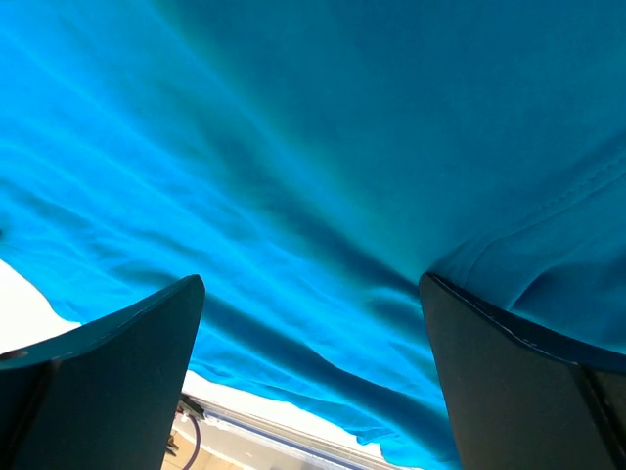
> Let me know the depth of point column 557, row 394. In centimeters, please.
6.8 centimeters.
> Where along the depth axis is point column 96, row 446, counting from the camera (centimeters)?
7.9 centimeters.
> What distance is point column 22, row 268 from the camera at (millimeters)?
407 millimeters.
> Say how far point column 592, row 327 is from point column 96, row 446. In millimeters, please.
150 millimeters.
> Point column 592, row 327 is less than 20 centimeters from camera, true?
Yep.
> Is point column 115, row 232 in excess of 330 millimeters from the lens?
Nope.
